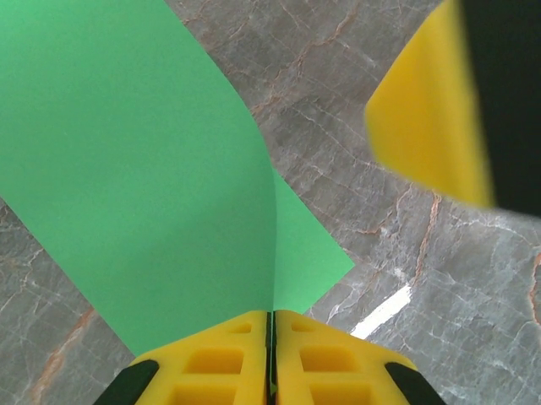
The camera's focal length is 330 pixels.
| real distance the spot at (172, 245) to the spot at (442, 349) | 5.3 inches |
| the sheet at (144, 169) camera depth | 5.8 inches |
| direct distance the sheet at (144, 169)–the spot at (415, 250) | 5.2 inches |
